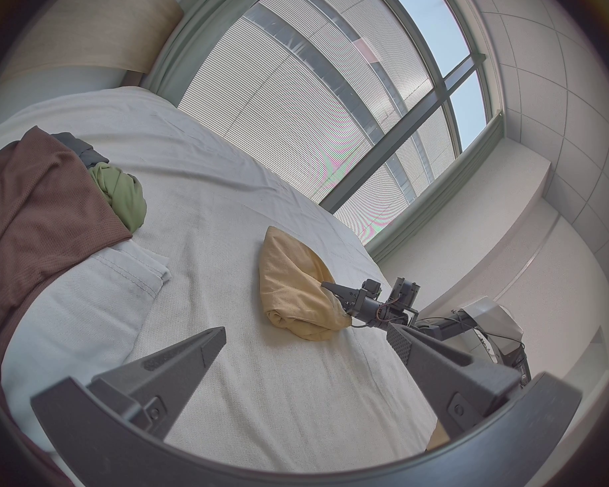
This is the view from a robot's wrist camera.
I'd like to know the distance between the surface at [188, 218] and the surface at [241, 287]. [centimetres]
=> 16.8 cm
If I'm looking through this camera, how far away is the surface at [320, 312] (centimetres)?
=> 30.1 cm
Tell me the distance from the viewpoint to the surface at [188, 218]. [centimetres]
=> 29.0 cm
At what distance from the camera does the surface at [151, 222] appear (centimetres)?
=> 22.0 cm
For the log: distance between the surface at [320, 312] and the surface at [339, 87] (centimetres)?
=> 135.3 cm
how much farther is the surface at [339, 87] compared to the surface at [169, 240]
[centimetres]
=> 68.7 cm
At what distance from the camera does the surface at [441, 247] appear (centimetres)?
=> 165.6 cm
